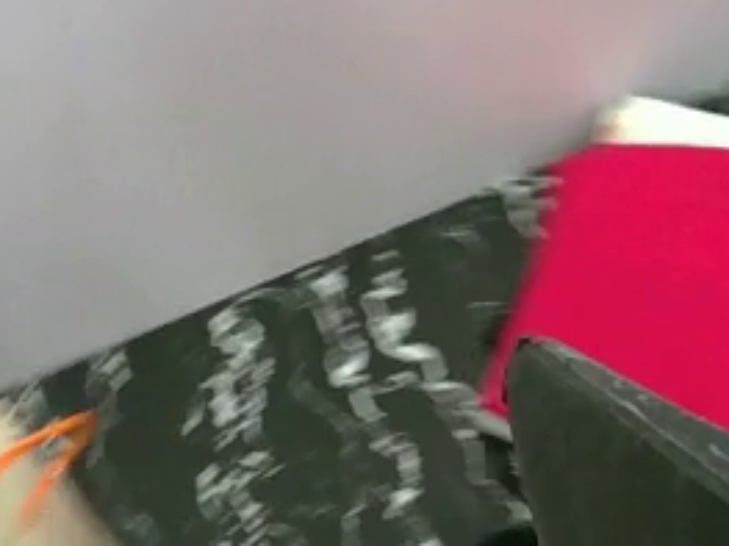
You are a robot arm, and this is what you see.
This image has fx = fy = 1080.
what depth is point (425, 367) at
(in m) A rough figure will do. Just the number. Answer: 0.74
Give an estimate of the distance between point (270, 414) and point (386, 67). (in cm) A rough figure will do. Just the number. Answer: 24
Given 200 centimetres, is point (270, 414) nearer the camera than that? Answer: yep
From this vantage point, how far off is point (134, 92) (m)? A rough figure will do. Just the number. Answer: 0.63
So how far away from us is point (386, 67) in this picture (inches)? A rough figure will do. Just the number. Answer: 27
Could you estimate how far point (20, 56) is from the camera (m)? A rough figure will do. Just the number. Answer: 0.58
